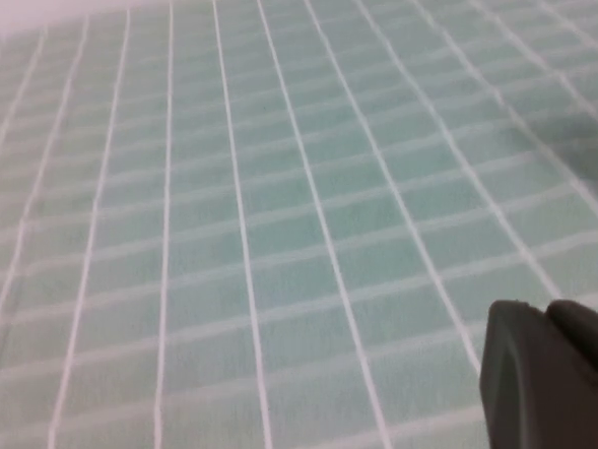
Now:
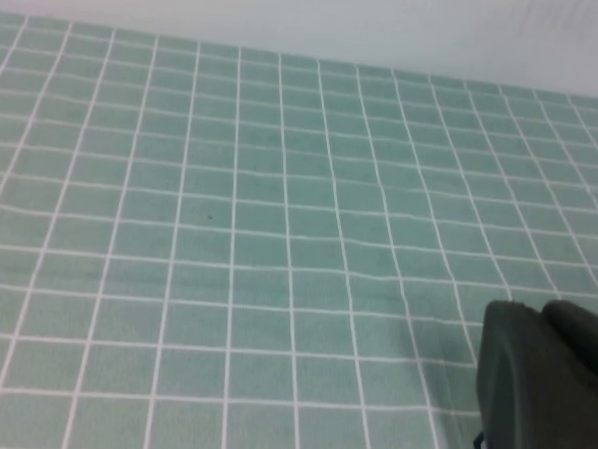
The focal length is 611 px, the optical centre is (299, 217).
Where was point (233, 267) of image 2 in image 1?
[300, 140]
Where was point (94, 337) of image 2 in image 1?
[170, 233]
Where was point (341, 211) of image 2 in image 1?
[404, 66]
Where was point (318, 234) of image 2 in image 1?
[384, 89]
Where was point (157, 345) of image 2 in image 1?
[238, 221]
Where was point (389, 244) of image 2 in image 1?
[468, 73]
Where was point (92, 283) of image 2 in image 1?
[156, 193]
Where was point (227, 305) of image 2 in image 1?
[304, 170]
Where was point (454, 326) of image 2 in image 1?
[575, 113]
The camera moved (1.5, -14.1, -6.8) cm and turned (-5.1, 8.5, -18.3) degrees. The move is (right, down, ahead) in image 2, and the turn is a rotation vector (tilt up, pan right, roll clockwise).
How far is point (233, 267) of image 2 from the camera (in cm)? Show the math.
In image 1: (300, 140)
Lens distortion: small
Without the rotation = (300, 140) rotated by (5.1, -8.5, 18.3) degrees = (243, 74)
Disparity in y = 74 − 267 = -193 px
Pixels from centre = 74 − 217 = -143 px
Depth = (focal length × move down − pixels from centre × move ahead) / disparity = (611 × (-14.1) − (-143) × (-6.8)) / (-193) = (-8615.1 − 972.4) / (-193) = -9587.5 / (-193) = 49.7 cm
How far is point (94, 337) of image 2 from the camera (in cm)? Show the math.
In image 1: (170, 233)
Lens distortion: small
Without the rotation = (170, 233) rotated by (5.1, -8.5, 18.3) degrees = (83, 121)
Disparity in y = 121 − 337 = -216 px
Pixels from centre = 121 − 217 = -96 px
Depth = (focal length × move down − pixels from centre × move ahead) / disparity = (611 × (-14.1) − (-96) × (-6.8)) / (-216) = (-8615.1 − 652.8) / (-216) = -9267.9 / (-216) = 42.9 cm
